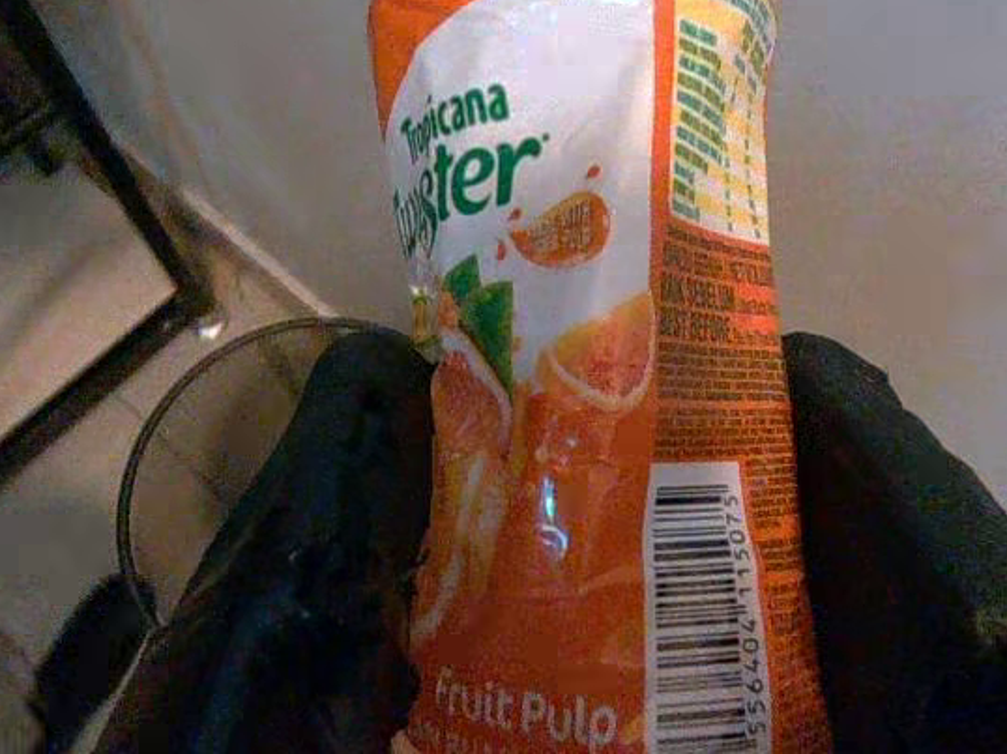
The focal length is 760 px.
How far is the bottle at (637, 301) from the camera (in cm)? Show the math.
Actual span ≈ 3.8 cm
Edges: (419, 313), (774, 294)
Span in pixels = √((774 − 419)² + (313 − 294)²) = 356 px
Depth = focal length × actual span ÷ span in pixels = 760 × 3.8 ÷ 356 = 8.1 cm
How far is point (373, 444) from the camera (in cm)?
7.2
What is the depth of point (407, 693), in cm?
6.7
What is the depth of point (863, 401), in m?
0.076
